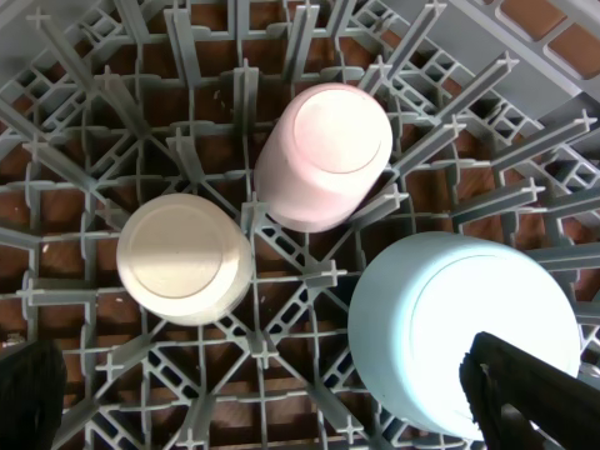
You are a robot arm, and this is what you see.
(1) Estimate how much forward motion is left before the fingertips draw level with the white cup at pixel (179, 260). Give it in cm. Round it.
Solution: 9 cm
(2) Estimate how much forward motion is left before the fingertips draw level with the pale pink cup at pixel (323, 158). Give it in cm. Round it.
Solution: 12 cm
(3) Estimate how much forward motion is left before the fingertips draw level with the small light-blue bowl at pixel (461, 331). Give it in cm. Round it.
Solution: 9 cm
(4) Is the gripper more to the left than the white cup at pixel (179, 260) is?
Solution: No
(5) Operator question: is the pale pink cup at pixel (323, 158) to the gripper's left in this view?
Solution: No
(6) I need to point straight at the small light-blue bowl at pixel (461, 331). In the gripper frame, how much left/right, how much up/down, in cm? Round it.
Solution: 10 cm right, 6 cm down
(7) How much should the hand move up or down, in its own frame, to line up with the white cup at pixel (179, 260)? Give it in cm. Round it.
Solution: 2 cm down
